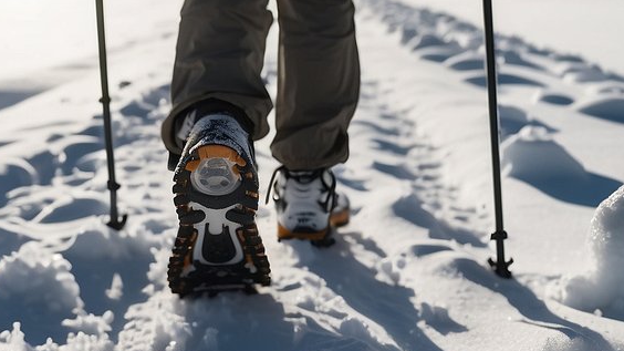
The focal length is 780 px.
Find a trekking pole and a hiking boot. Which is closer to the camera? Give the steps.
Trekking pole: at (489, 43), depth ~ 142.4 cm
Hiking boot: at (217, 209), depth ~ 122.8 cm
Comparison: 122.8 < 142.4
Answer: hiking boot
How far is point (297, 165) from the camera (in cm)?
150.4
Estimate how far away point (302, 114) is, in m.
1.50
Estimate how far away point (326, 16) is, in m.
1.47
